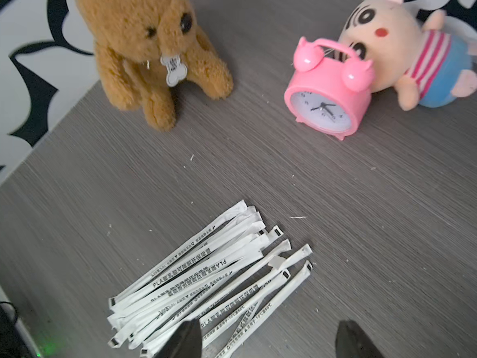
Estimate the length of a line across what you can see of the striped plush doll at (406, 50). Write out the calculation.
Physical size ≈ 17.5 cm
Edges: (349, 16), (475, 90)
Size in the image = √((475 − 349)² + (90 − 16)²) = 146 px
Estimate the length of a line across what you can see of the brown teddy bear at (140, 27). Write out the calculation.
Physical size ≈ 11.5 cm
Edges: (94, 52), (189, 1)
Size in the image = √((189 − 94)² + (52 − 1)²) = 108 px
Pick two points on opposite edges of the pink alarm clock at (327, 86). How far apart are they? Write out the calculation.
Physical size ≈ 9.3 cm
Edges: (294, 73), (369, 103)
Size in the image = √((369 − 294)² + (103 − 73)²) = 81 px
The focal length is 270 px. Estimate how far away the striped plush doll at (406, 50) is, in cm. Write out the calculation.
Distance from the camera = focal length × physical size / size in the image = 270 × 17.5 / 146 = 32.4 cm
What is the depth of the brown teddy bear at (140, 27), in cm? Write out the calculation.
Distance from the camera = focal length × physical size / size in the image = 270 × 11.5 / 108 = 28.8 cm
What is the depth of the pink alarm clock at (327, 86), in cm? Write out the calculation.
Distance from the camera = focal length × physical size / size in the image = 270 × 9.3 / 81 = 31.0 cm
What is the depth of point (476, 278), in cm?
33.2
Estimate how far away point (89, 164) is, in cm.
45.4
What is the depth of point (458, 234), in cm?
34.7
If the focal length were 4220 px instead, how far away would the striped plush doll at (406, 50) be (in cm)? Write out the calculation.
Distance from the camera = focal length × physical size / size in the image = 4220 × 17.5 / 146 = 505.8 cm
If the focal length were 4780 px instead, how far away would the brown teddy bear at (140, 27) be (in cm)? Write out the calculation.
Distance from the camera = focal length × physical size / size in the image = 4780 × 11.5 / 108 = 509.0 cm
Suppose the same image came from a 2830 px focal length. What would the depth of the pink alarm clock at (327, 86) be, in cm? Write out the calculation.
Distance from the camera = focal length × physical size / size in the image = 2830 × 9.3 / 81 = 324.9 cm
